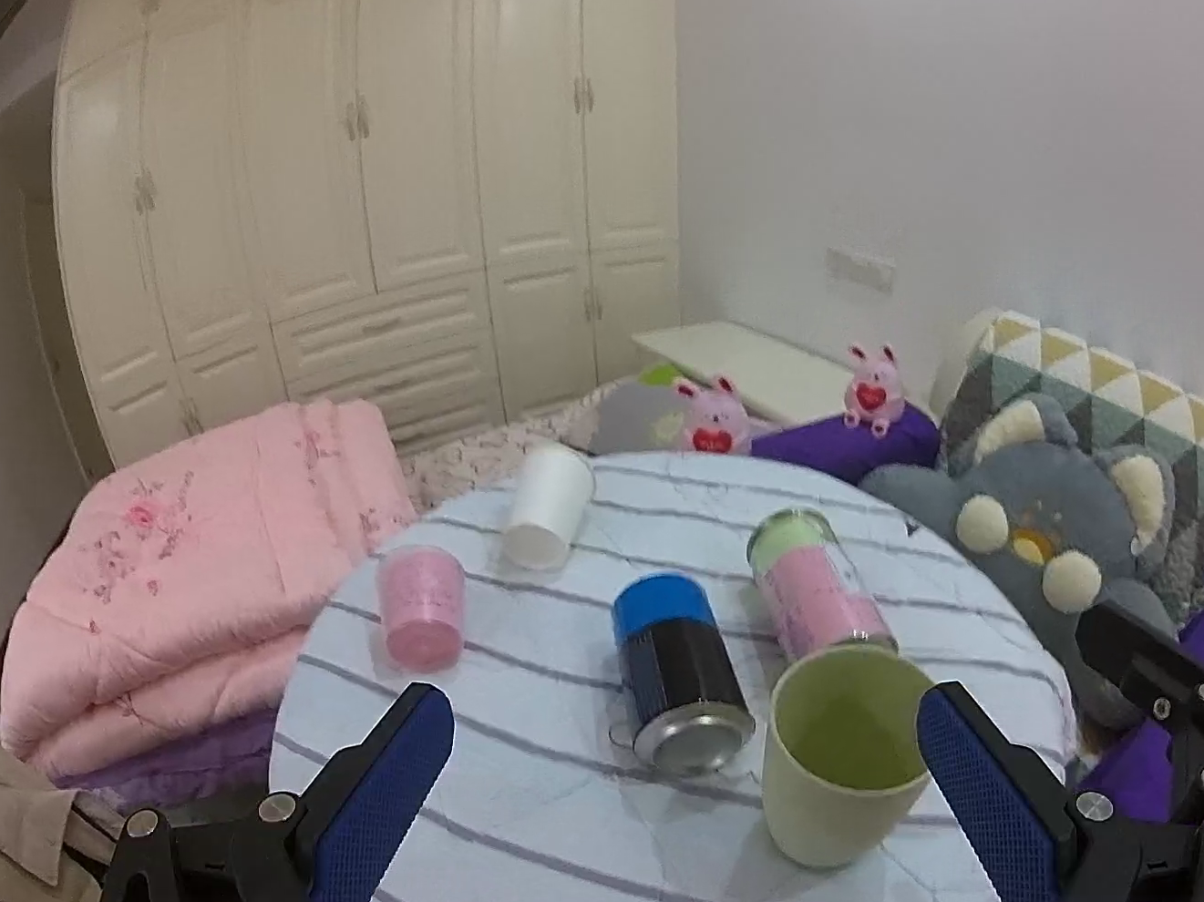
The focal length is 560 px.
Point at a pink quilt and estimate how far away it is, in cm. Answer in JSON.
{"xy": [204, 643], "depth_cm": 57.6}
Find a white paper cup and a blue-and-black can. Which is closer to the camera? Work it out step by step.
White paper cup: at (554, 491), depth ≈ 43.6 cm
Blue-and-black can: at (691, 713), depth ≈ 26.6 cm
Depths: 26.6 < 43.6
Closer to the camera: blue-and-black can
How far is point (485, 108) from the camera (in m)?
1.407
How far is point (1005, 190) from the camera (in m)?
0.901
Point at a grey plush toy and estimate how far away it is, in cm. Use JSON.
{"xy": [1065, 528], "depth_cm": 69.7}
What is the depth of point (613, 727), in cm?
32.0
